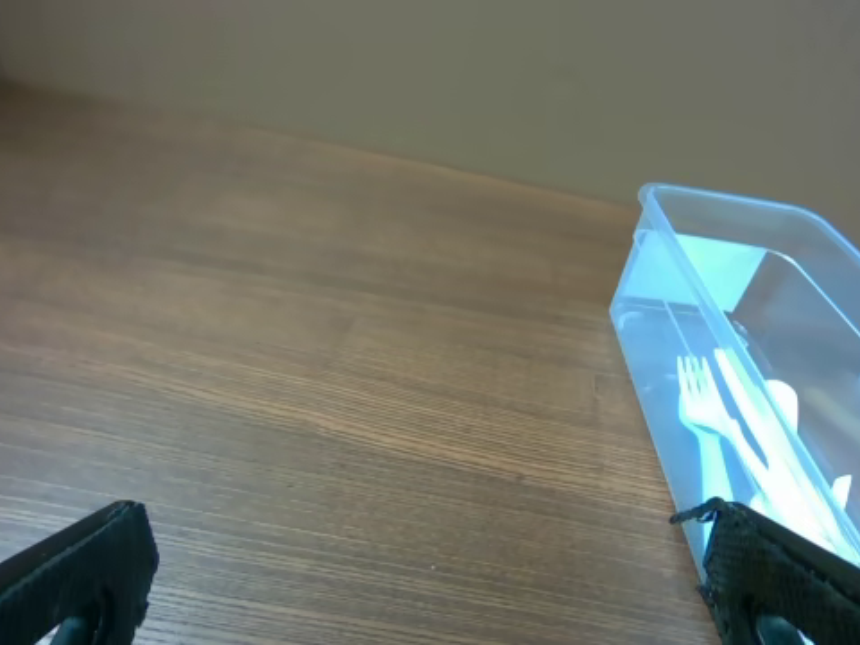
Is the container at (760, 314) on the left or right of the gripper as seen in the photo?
right

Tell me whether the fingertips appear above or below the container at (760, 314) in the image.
below

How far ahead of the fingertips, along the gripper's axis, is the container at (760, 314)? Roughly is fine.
0.33 metres

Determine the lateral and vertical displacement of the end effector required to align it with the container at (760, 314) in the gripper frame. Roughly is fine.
right by 0.25 metres / down by 0.11 metres

